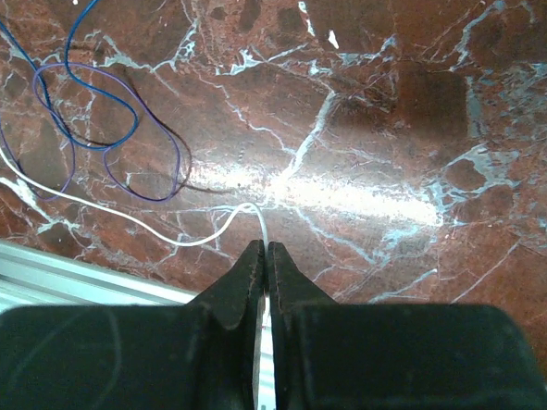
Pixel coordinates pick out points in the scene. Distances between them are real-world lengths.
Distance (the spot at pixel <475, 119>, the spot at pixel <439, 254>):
8.0 centimetres
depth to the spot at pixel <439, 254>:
21.5 centimetres
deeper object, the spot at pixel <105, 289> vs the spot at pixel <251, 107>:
The spot at pixel <105, 289>
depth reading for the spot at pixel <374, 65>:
18.4 centimetres
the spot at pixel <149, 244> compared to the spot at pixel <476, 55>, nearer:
The spot at pixel <476, 55>
